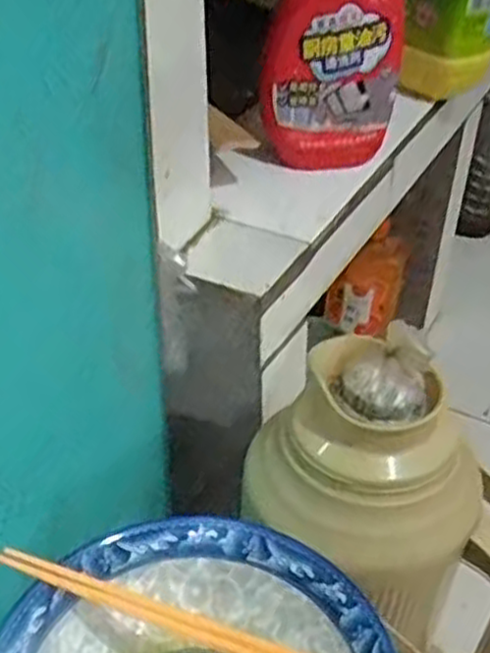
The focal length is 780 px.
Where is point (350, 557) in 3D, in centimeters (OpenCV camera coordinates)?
(6.1, 13.4, 44.1)

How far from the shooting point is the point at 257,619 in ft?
1.28

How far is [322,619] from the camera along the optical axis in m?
0.38

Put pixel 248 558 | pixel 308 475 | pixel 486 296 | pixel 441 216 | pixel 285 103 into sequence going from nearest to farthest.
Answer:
pixel 248 558 < pixel 308 475 < pixel 285 103 < pixel 441 216 < pixel 486 296

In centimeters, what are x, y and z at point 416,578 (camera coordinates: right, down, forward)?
(10.3, 15.2, 45.2)

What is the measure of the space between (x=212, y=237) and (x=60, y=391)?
0.19m

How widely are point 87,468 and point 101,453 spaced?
13 millimetres

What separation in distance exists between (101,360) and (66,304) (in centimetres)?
4.3

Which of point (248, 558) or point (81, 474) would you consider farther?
point (81, 474)

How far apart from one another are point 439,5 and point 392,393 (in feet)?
1.28

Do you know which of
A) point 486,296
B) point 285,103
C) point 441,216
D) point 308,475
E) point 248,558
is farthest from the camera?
point 486,296

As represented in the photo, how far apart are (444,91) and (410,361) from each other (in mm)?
392

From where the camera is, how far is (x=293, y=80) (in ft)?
1.90

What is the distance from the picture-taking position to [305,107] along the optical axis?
0.59 m

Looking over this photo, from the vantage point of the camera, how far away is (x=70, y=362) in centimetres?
45.6

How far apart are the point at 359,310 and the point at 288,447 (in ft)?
1.70

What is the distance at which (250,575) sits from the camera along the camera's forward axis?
39.3 cm

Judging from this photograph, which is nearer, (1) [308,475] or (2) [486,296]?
(1) [308,475]

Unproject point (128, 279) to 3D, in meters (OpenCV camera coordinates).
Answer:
(-0.067, -0.026, 0.456)

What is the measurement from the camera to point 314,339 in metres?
0.96

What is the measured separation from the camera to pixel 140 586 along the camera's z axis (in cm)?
38.7

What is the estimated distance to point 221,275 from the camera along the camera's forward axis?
594 mm
